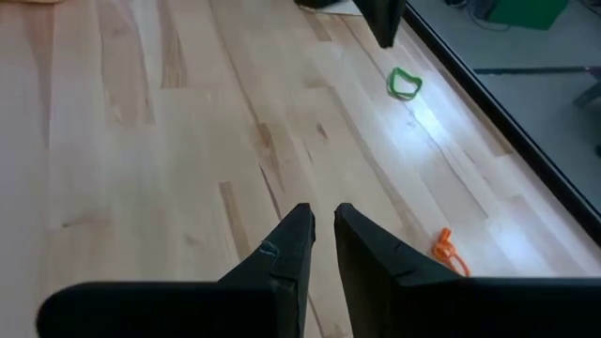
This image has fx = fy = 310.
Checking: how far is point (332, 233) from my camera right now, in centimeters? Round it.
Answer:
28 cm
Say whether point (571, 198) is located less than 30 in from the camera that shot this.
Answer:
yes
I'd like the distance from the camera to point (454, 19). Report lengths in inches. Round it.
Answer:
105 in
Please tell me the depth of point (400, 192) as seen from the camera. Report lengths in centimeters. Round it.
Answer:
33 cm
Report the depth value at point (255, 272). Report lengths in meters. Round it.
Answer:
0.06 m
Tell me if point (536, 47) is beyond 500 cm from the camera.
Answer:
no
